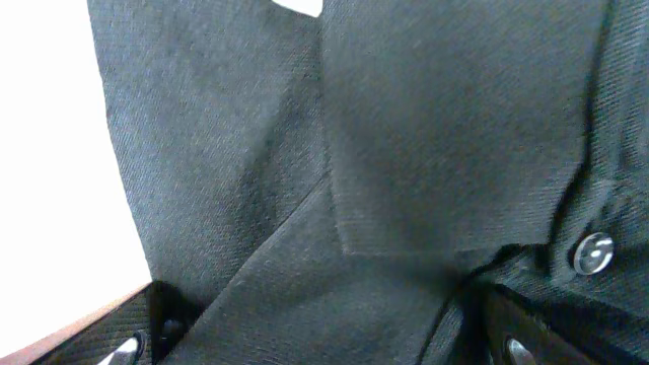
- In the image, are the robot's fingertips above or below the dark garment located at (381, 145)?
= Below.
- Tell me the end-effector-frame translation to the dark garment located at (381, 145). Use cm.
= 1.7 right / 4.0 up / 1.9 forward
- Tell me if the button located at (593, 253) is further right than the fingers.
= Yes.
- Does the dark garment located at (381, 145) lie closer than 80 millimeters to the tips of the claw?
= Yes.
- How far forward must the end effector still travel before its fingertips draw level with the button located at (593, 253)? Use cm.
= 0.6
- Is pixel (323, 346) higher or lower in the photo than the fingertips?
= Lower.
